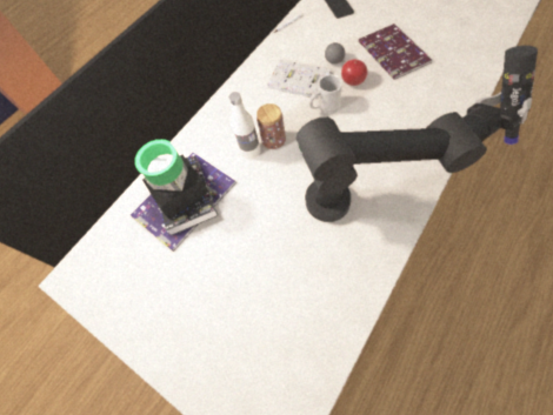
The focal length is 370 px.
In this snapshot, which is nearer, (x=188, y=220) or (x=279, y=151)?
(x=188, y=220)

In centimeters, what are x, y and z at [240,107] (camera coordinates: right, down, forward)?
(-8.7, -24.2, 87.8)

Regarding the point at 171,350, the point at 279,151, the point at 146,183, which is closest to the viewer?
the point at 171,350

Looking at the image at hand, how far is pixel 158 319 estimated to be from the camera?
890 mm

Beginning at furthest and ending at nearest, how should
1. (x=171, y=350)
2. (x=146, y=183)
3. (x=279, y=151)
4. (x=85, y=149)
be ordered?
(x=85, y=149) > (x=279, y=151) > (x=146, y=183) > (x=171, y=350)

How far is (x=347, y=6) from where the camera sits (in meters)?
1.28

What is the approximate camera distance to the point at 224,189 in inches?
39.57

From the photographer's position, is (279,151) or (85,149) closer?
(279,151)

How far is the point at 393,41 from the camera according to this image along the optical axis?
46.40 inches

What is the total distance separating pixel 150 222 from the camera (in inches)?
38.80

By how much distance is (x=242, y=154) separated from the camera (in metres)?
1.04

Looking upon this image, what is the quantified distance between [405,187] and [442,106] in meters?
0.30

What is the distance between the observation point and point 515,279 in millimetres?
1489

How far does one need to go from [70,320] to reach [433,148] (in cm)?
158.0

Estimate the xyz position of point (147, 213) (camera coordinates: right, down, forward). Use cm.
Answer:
(-34.5, 1.3, 99.8)

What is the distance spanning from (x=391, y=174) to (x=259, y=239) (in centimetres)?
39.0

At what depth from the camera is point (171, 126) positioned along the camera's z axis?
1582 millimetres

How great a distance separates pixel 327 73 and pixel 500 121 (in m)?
0.54

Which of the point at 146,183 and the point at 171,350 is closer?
the point at 171,350

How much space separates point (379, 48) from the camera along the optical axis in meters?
1.17

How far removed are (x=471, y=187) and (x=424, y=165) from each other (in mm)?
838

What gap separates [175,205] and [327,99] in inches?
20.10

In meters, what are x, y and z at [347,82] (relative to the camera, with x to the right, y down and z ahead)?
(0.216, -0.381, 1.102)
